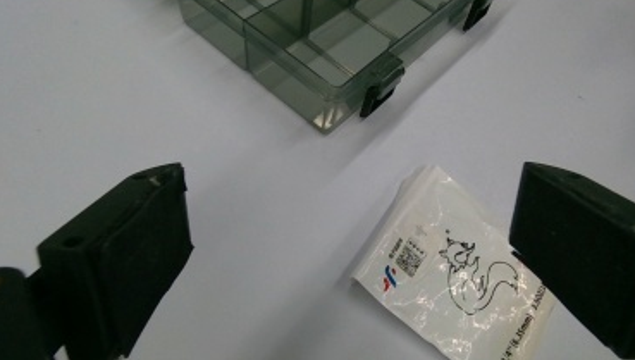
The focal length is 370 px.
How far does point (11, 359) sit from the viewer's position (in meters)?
0.048

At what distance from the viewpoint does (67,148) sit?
7.42 inches

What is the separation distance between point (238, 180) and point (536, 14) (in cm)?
27.1

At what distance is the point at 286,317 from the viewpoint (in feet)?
0.528

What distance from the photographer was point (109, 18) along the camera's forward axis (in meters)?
0.238

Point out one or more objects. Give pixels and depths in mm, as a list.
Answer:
- bag (453, 279): 177 mm

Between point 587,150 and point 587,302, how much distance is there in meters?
0.197

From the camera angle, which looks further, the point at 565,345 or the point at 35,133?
the point at 35,133

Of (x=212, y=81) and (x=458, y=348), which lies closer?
(x=458, y=348)

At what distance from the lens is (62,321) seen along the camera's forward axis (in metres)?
0.062

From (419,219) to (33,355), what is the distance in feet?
0.549

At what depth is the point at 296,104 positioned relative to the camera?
0.687 ft

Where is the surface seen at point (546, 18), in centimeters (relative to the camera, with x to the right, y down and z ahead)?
(18.2, -12.9, 29.0)

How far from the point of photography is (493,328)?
6.62 inches

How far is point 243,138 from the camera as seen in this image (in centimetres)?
20.4

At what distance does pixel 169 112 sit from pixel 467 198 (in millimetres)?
169

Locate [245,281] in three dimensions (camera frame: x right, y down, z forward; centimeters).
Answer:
(-3.2, 4.5, 16.7)

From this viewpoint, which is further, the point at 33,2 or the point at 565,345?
the point at 33,2
